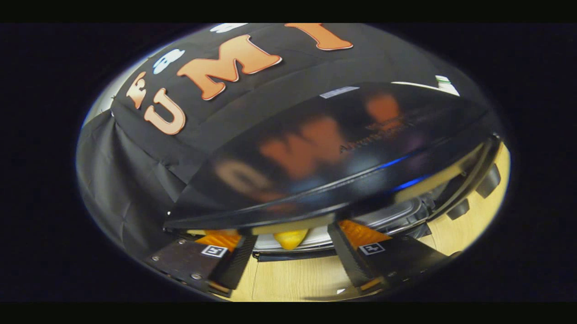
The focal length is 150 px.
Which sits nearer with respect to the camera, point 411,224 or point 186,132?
point 411,224

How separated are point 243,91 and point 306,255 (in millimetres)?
678

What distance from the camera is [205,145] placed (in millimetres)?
772

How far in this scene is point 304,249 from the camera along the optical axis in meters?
0.166

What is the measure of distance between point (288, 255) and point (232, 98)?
0.685m

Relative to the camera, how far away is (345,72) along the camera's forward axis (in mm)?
466

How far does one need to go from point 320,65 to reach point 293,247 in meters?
0.651

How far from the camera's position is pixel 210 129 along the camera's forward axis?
0.698m

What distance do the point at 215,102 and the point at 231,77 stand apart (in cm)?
16.1

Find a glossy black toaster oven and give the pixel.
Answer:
[325,153]

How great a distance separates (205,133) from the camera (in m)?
0.717

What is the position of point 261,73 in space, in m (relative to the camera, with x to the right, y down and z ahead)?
(-0.112, -0.419, 0.499)

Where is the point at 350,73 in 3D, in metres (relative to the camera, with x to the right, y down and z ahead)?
(0.245, -0.417, 0.464)

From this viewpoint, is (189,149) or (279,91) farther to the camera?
(189,149)

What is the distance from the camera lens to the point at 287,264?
21.0cm

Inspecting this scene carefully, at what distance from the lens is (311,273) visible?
0.175 meters

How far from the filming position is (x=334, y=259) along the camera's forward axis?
0.178 m

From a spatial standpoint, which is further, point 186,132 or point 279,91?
point 186,132
